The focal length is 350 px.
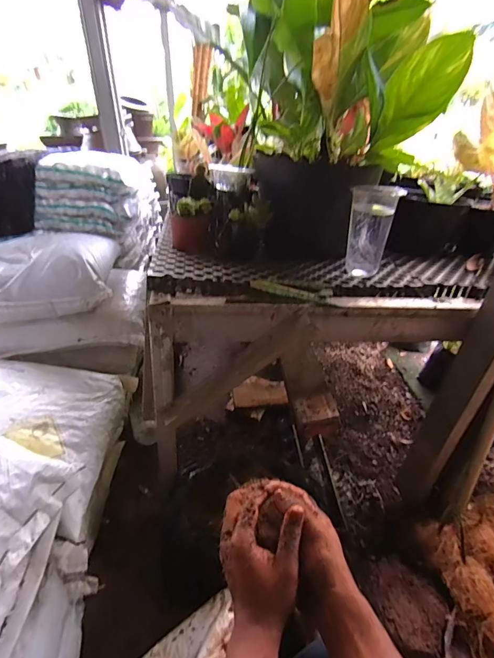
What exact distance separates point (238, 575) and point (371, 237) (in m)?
0.556

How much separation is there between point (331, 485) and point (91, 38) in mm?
1789

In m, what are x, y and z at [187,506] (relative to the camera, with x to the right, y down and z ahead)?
(-0.124, 0.370, 0.736)

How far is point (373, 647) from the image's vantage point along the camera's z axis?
1.068 ft

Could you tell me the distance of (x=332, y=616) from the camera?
34.9 centimetres

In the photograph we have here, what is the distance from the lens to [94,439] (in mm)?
672

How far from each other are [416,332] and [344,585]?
1.483 feet

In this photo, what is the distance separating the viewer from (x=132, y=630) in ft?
2.151

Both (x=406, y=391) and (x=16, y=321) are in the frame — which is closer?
(x=16, y=321)

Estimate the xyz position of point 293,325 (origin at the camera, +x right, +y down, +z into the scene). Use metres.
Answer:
(0.080, -0.006, 0.610)

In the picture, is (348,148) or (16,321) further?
(16,321)

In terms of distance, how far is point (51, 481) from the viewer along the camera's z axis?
0.551 metres

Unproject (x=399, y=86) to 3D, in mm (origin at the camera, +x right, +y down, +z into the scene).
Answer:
(260, -411, 604)

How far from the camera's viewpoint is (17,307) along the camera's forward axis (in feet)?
2.828

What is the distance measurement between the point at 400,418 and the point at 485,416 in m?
0.590

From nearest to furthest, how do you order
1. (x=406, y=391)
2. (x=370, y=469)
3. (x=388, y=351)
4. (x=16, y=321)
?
(x=16, y=321) < (x=370, y=469) < (x=406, y=391) < (x=388, y=351)

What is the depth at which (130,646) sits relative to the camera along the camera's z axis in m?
0.641

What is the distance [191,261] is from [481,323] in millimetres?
541

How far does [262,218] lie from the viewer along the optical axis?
0.684m

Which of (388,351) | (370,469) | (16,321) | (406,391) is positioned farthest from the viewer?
(388,351)

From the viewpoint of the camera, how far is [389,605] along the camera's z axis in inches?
23.80

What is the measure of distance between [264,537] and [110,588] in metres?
0.494
